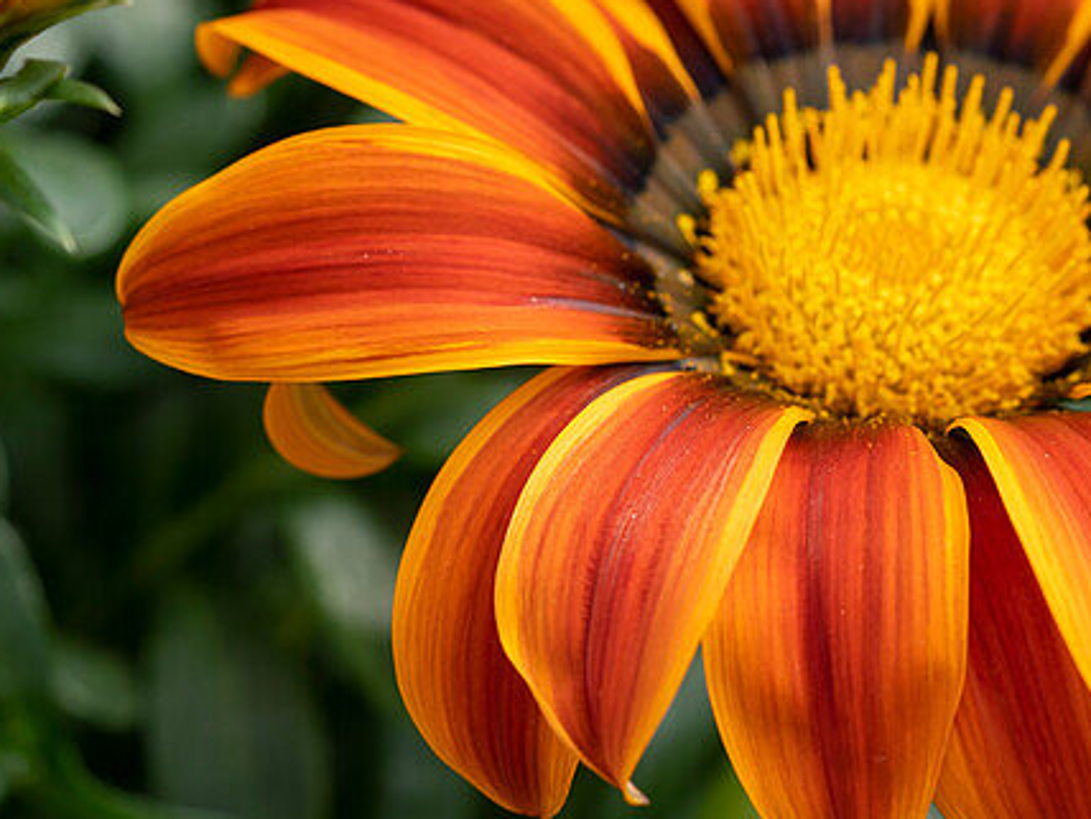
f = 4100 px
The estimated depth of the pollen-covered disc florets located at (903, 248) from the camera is nine inches.
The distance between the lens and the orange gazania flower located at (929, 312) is eight inches.
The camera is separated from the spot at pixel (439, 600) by eight inches.
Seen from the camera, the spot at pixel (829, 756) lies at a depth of eight inches.
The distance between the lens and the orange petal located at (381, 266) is eight inches.
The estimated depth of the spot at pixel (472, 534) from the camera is eight inches.
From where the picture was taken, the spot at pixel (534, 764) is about eight inches away.
